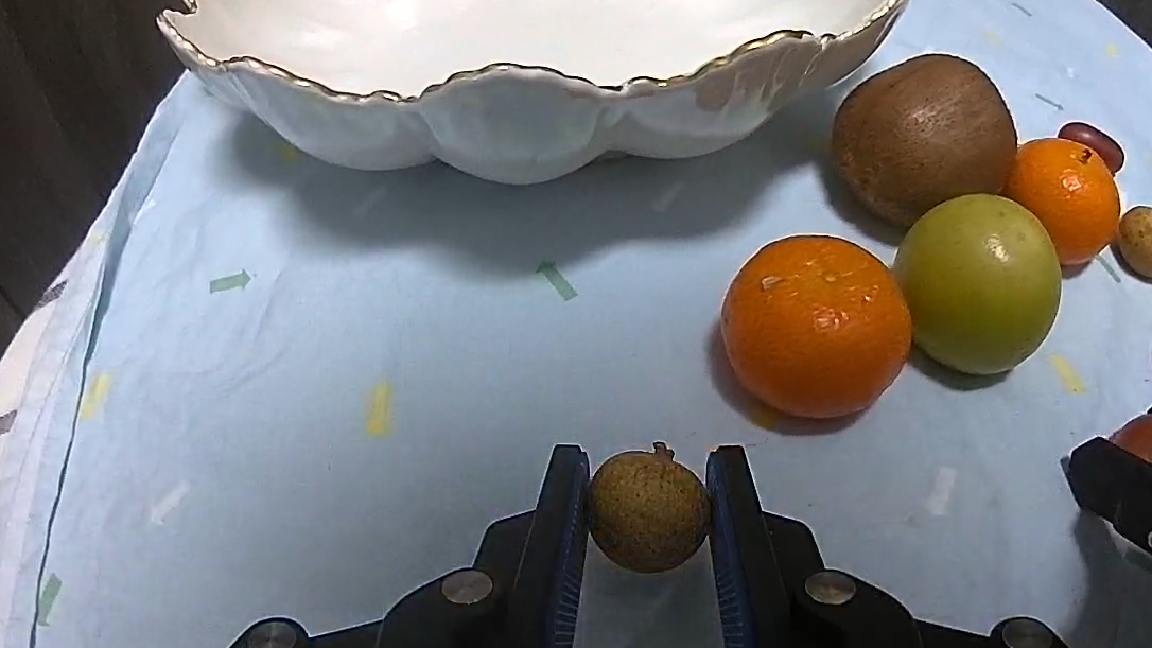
### From the camera, how far is the small yellow-brown round fruit at (645, 500) (meters)? Answer in JSON.
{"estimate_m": 0.111}

### Am I right that the small yellow-brown round fruit at (645, 500) is wider than 0.01 m? Answer in JSON.
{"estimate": true}

### how far the white scalloped bowl at (539, 2) from the light blue cloth at (310, 438)
Use meters. Answer in JSON.
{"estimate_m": 0.221}

### the white scalloped bowl or the kiwi at (922, 132) nearer to camera
Answer in JSON.
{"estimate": "kiwi"}

